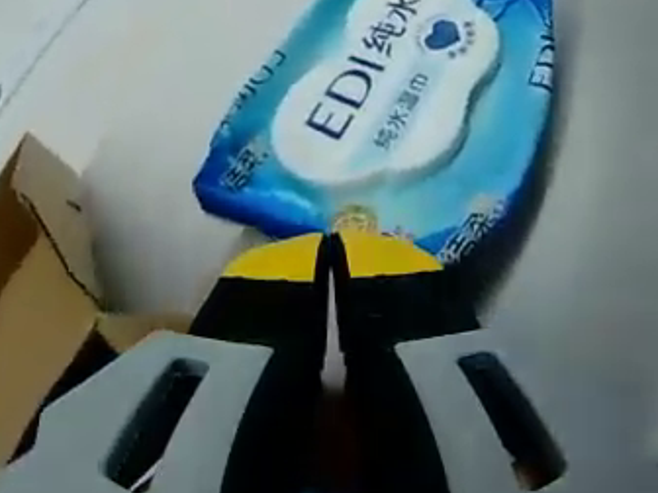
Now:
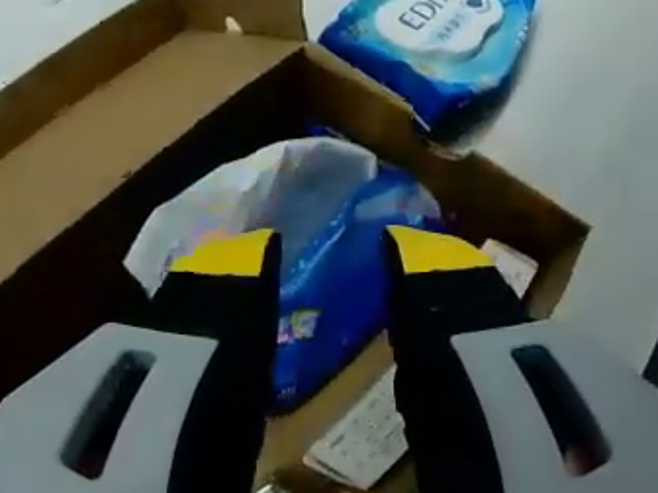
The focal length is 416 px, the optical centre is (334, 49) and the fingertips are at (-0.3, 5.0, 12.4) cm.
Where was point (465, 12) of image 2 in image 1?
[427, 65]
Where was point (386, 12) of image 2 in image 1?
[289, 114]
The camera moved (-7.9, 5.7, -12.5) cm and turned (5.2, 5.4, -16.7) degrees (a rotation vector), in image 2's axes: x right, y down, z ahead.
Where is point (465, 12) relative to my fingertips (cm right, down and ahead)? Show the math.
Match in image 1: (427, 65)
Lens distortion: small
With the camera's turn undone = (427, 65) rotated by (-5.2, -5.4, 16.7) degrees = (374, 122)
Parallax in y = 122 - 12 = 110 px
Pixels from centre = 122 - 49 = 73 px
Depth = (focal length * move down - pixels from centre * move ahead) / parallax = (416 * 5.7 - 73 * (-12.5)) / 110 = (2371.2 - (-912.5)) / 110 = 3283.7 / 110 = 29.9 cm
Right of the camera ~ 9.7 cm
Down from the camera ~ -2.8 cm
Offset = (right, down, depth) - fingertips = (9.7, -2.8, 29.9) - (-0.3, 5.0, 12.4) = (10.0, -7.8, 17.5) cm
Between the fingers? no
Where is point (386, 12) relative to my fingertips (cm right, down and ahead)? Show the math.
Match in image 1: (289, 114)
Lens distortion: small
With the camera's turn undone = (289, 114) rotated by (-5.2, -5.4, 16.7) degrees = (225, 132)
Parallax in x = 225 - 386 = -161 px
Pixels from centre = 225 - 334 = -109 px
Depth = (focal length * move right - pixels from centre * move ahead) / parallax = (416 * (-7.9) - (-109) * (-12.5)) / (-161) = (-3286.4 - 1362.5) / (-161) = -4648.9 / (-161) = 28.9 cm
Right of the camera = (x - centre x) * depth / focal length = (386 - 334) * 28.9 / 416 = 3.6 cm
Down from the camera = (y - centre y) * depth / focal length = (12 - 49) * 28.9 / 416 = -2.6 cm
Offset = (right, down, depth) - fingertips = (3.6, -2.6, 28.9) - (-0.3, 5.0, 12.4) = (3.9, -7.6, 16.5) cm
Between the fingers? no
